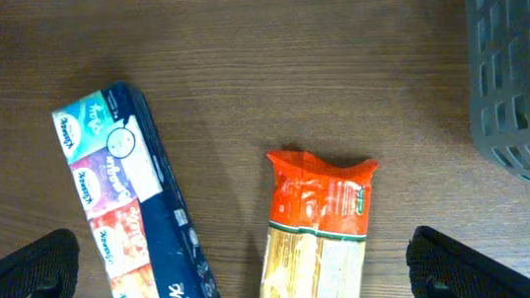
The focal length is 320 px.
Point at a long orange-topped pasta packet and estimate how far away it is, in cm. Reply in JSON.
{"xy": [321, 207], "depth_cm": 26.7}
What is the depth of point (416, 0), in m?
0.31
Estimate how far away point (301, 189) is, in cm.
27.2
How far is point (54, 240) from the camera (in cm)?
8.0
